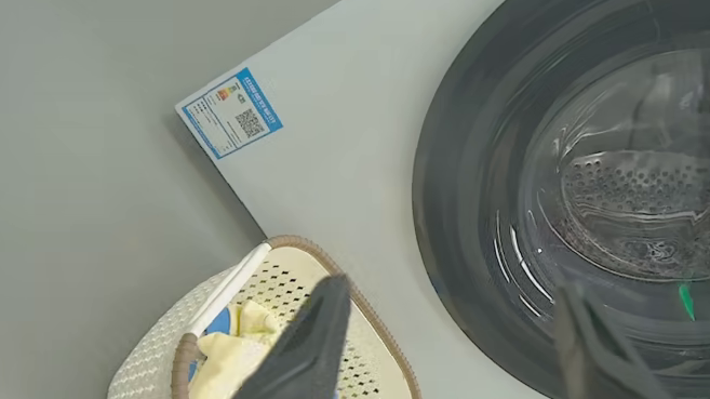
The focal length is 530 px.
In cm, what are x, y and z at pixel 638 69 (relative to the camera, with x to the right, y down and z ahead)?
(22.5, -10.5, 39.7)

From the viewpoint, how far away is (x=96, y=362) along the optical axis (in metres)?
0.511

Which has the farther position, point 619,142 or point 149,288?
point 149,288

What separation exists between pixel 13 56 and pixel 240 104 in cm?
22.6

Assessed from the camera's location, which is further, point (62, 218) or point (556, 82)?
point (62, 218)

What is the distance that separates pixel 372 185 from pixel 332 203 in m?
0.050

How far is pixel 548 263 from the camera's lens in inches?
20.45

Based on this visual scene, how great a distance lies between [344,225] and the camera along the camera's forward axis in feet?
1.829

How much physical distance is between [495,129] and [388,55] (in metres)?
0.110

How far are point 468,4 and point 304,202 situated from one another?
0.850 feet

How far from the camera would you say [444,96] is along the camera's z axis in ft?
1.400

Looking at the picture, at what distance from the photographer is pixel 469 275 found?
1.641ft

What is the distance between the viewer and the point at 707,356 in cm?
45.8

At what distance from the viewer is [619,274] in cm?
51.4

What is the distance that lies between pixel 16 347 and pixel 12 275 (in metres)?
0.061

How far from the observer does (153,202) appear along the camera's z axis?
2.012ft

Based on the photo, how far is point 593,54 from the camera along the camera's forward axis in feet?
1.295

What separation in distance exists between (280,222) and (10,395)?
265mm

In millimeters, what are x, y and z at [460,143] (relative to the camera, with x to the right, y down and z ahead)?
(90, -48, 449)

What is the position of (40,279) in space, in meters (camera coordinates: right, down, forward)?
(-0.272, 0.071, 0.505)
